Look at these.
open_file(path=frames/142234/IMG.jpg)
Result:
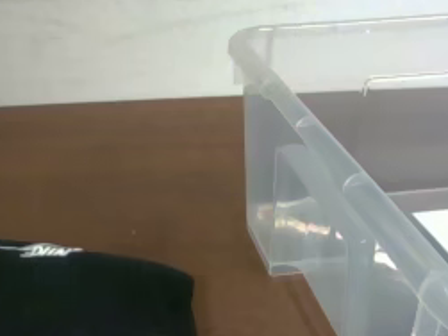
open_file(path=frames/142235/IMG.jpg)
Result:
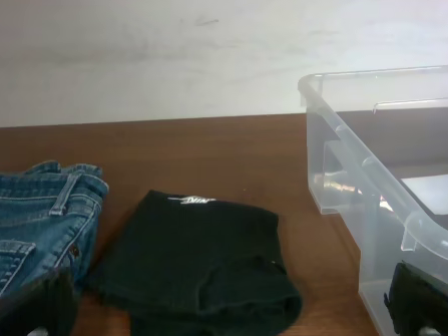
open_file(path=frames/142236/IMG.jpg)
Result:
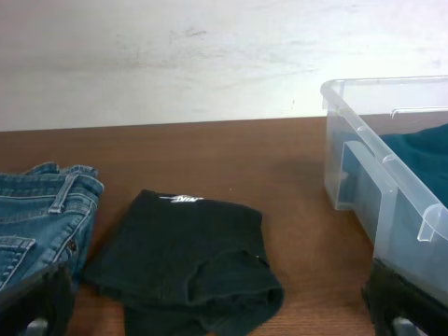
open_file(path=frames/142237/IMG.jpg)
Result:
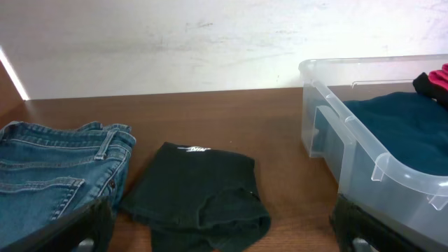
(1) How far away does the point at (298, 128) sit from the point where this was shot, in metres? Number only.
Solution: 0.457
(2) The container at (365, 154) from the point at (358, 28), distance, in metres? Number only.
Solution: 0.488
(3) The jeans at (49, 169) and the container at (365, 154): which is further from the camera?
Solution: jeans
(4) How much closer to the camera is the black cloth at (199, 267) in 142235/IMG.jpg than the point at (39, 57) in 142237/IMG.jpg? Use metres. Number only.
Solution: 0.275
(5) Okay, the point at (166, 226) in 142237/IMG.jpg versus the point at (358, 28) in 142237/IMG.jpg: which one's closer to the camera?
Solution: point at (166, 226) in 142237/IMG.jpg
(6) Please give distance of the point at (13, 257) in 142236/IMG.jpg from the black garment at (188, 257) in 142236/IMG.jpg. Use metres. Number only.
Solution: 0.162
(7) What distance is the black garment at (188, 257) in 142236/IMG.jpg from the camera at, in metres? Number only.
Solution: 0.279
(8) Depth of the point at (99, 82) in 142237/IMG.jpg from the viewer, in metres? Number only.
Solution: 0.594
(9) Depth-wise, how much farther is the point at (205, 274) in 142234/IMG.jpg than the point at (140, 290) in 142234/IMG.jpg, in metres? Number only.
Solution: 0.059
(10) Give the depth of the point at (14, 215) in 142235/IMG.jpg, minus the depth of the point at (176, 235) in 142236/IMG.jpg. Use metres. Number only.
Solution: 0.046
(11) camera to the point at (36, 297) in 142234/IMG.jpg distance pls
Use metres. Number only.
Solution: 0.303
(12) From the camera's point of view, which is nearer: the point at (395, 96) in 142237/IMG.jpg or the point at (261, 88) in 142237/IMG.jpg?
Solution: point at (395, 96) in 142237/IMG.jpg
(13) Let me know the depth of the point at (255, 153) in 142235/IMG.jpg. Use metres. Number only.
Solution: 0.509
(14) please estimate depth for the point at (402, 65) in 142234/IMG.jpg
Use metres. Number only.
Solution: 0.414
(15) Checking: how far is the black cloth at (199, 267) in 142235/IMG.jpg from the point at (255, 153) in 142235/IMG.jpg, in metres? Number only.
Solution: 0.264
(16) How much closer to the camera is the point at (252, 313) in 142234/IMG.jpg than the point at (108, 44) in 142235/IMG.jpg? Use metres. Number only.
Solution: 0.221
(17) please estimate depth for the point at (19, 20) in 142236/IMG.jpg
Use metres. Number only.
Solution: 0.537
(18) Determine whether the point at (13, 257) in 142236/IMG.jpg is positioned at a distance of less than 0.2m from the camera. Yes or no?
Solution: No.
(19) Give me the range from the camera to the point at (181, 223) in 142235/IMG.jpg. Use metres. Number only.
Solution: 0.326
